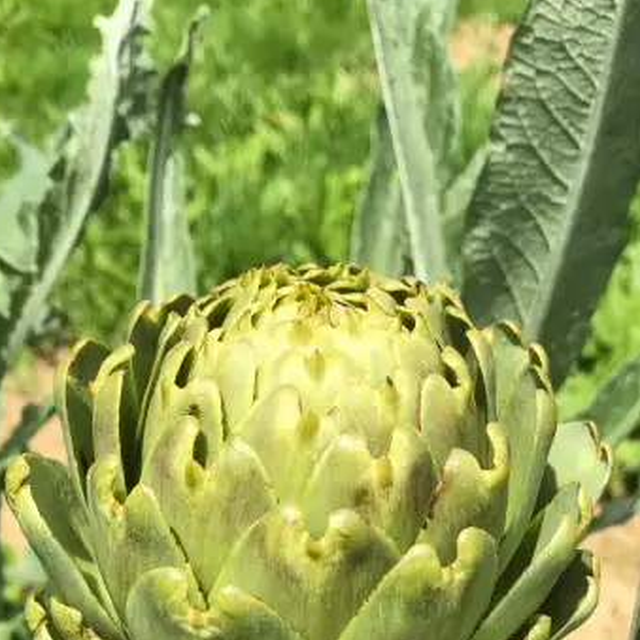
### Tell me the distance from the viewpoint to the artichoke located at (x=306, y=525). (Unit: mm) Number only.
397

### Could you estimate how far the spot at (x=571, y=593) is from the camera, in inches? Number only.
16.9

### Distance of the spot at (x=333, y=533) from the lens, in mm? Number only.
392

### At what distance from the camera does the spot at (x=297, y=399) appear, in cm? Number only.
40.1

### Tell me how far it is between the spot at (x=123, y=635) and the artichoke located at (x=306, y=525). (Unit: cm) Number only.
4.4

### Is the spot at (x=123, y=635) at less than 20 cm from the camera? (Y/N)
N

